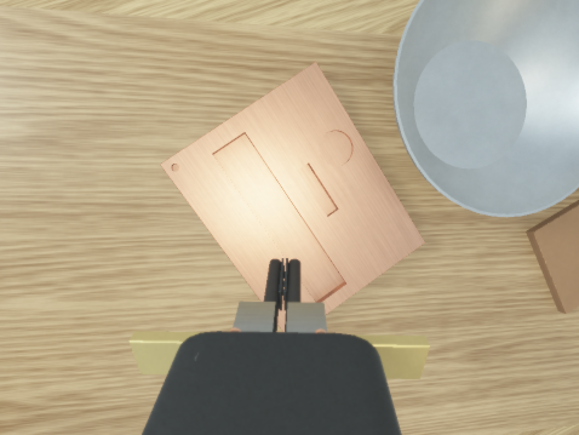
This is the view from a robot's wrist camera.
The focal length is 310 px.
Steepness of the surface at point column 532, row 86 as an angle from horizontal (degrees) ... 39
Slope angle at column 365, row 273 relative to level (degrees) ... 0
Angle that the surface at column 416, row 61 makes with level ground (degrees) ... 42
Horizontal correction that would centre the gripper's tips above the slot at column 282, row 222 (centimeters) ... 2
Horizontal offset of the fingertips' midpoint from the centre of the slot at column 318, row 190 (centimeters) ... 6
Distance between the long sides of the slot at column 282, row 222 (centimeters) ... 3
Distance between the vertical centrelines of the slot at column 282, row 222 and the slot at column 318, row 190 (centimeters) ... 4
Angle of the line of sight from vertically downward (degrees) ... 9
